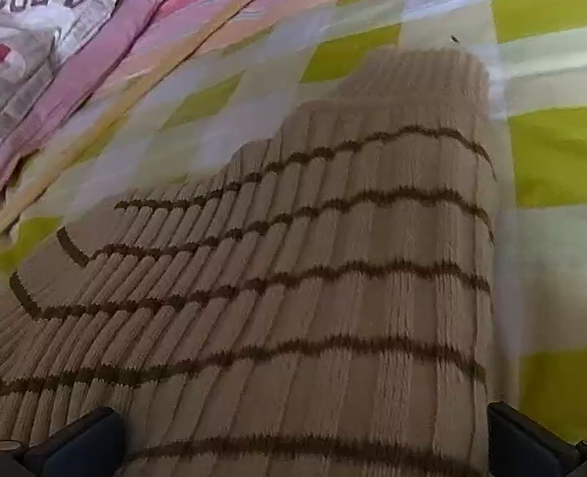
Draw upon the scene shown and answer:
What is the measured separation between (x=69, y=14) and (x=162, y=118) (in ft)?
0.93

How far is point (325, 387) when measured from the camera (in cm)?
11.5

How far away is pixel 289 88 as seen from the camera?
306 millimetres

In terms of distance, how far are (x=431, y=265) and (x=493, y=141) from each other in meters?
0.09

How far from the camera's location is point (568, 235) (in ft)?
0.54

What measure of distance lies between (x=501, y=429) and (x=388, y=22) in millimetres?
278

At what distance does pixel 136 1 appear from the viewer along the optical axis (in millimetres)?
599

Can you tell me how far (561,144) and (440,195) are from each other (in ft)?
0.27

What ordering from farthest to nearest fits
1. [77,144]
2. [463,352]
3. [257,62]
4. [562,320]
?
[77,144] → [257,62] → [562,320] → [463,352]

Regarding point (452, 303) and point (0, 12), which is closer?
point (452, 303)

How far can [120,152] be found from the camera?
37.1 cm

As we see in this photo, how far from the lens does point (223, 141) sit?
0.30m

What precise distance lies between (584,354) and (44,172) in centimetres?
41.0

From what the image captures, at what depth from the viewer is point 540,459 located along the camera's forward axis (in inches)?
3.56

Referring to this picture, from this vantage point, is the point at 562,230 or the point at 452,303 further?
the point at 562,230

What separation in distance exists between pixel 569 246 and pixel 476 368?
7.3 cm

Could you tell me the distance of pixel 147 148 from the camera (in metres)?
0.35

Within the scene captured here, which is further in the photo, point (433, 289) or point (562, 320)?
point (562, 320)

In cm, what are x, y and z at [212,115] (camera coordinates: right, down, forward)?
(-5.1, -7.8, 33.5)

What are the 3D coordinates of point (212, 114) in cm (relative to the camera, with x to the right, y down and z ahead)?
(-5.1, -7.9, 33.7)

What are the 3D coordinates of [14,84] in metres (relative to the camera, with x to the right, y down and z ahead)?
(-0.277, -0.158, 0.479)

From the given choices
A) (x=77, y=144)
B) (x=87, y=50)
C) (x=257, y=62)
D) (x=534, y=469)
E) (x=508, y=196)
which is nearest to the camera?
(x=534, y=469)

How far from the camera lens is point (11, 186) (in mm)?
439
